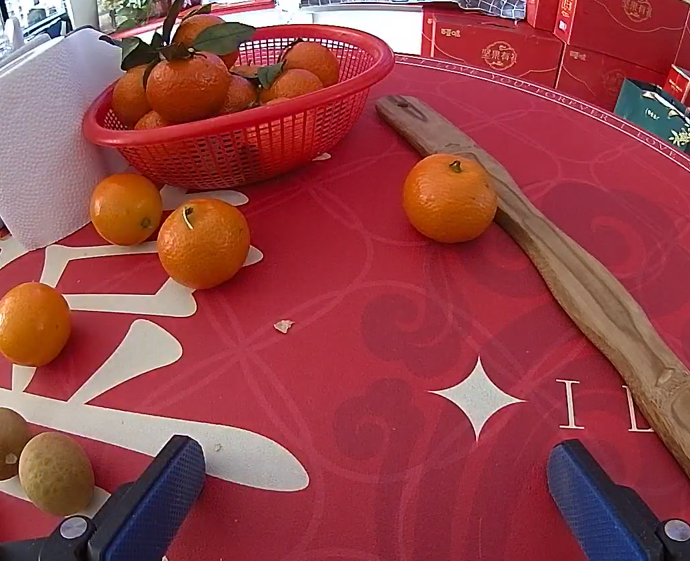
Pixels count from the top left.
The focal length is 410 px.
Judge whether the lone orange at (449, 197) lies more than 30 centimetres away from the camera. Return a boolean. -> false
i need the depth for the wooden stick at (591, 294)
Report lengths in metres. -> The camera is 0.135 metres from the wooden stick at (591, 294).
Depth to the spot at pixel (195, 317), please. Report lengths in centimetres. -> I'd estimate 14.7 centimetres.
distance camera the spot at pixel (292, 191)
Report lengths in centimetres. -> 19.5 centimetres.
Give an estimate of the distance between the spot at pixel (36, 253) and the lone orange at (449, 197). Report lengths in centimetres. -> I get 21.7 centimetres.
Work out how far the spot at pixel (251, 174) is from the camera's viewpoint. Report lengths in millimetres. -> Its depth is about 186 millimetres.
